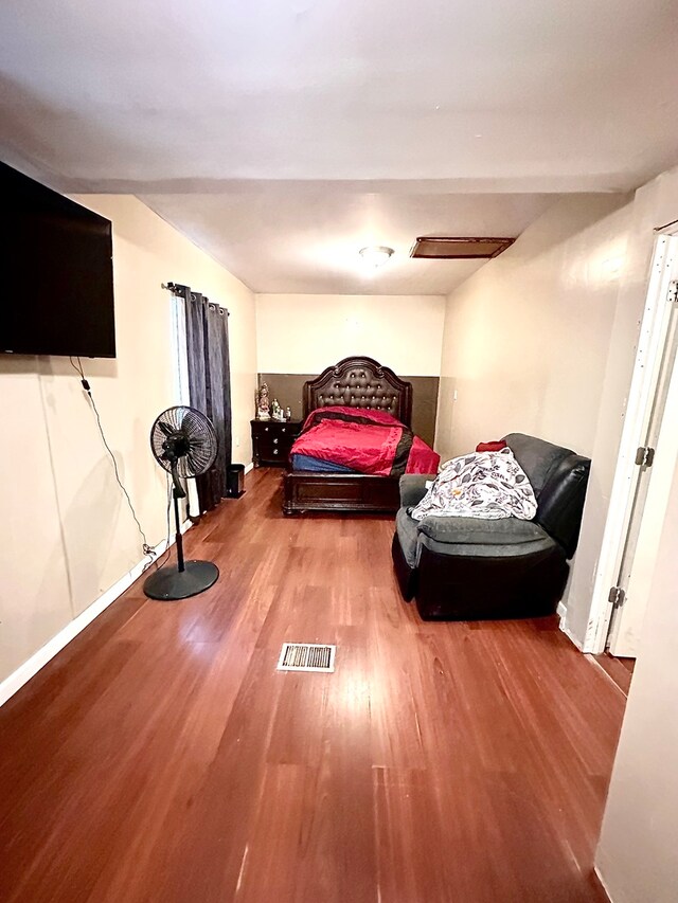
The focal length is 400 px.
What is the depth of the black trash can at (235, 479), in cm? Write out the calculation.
Opposite edges: (235, 463), (235, 498)
Physical size ≈ 37.1 cm
Size in pixels = 498 - 463 = 35 px
Distance = focal length × physical size / size in pixels = 400 × 37.1 / 35 = 424.0 cm
